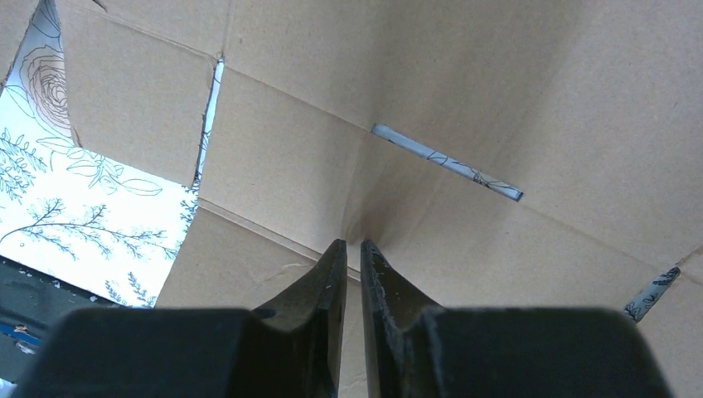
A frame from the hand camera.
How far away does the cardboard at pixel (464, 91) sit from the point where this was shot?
Looks like 0.120 m.
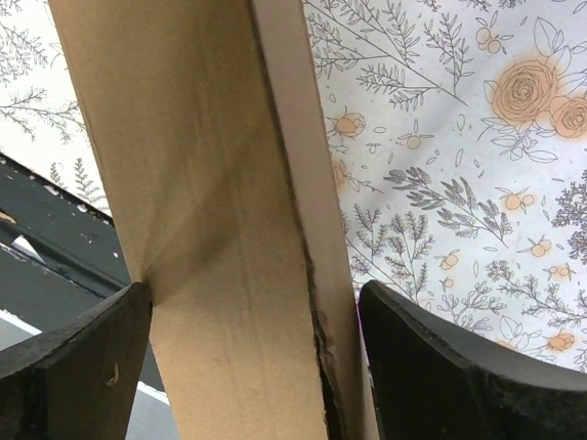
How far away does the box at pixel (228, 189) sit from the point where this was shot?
Looks like 0.123 m.
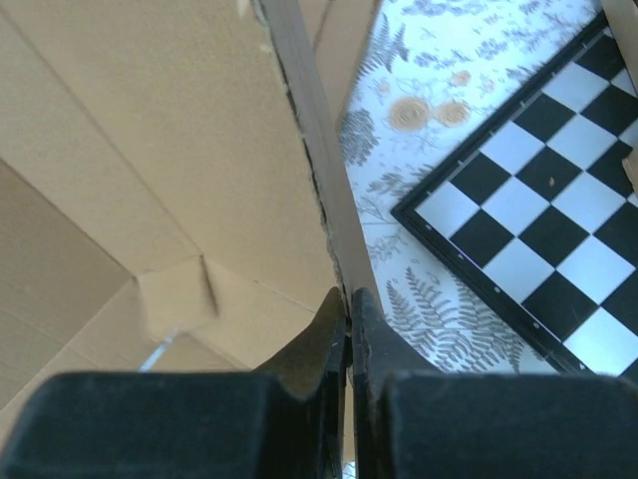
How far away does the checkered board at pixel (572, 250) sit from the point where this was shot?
Looks like 0.289 m.
